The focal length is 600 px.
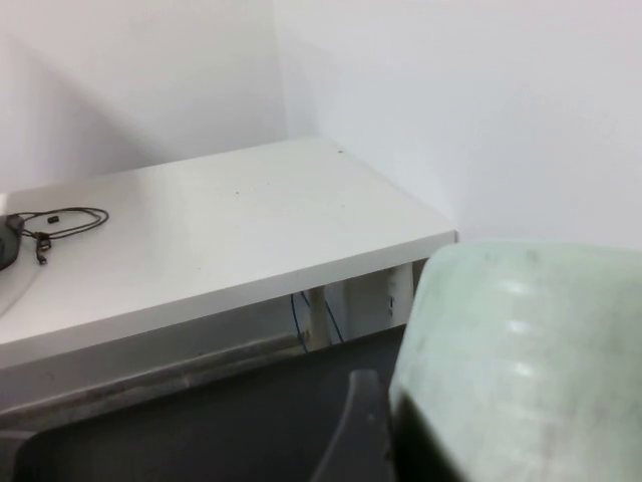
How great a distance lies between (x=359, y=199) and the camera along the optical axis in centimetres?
88.1

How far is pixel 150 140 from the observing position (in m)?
1.113

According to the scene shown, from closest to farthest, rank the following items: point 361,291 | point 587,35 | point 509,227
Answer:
point 587,35
point 509,227
point 361,291

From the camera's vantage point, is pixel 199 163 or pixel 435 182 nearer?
pixel 435 182

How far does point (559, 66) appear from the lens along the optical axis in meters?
0.506

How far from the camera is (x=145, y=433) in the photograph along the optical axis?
0.637m

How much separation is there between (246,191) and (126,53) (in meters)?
0.330

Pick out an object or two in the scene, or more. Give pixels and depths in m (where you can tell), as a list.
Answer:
- white desk (201, 251): 0.803 m
- cup (521, 360)
- cable (54, 224)

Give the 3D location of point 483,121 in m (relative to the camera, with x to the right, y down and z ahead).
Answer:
(0.174, -0.131, 0.623)

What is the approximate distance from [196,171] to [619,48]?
0.739 meters

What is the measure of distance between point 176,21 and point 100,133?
9.29 inches

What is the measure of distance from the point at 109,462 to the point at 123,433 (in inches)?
1.55

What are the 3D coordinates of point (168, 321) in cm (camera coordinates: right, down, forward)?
(-17.0, 8.6, 71.3)

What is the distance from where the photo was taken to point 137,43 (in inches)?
40.63

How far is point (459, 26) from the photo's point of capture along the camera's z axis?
61.7cm

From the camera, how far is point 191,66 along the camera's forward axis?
3.528 feet

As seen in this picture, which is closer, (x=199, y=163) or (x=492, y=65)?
(x=492, y=65)

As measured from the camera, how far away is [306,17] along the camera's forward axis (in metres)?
0.976
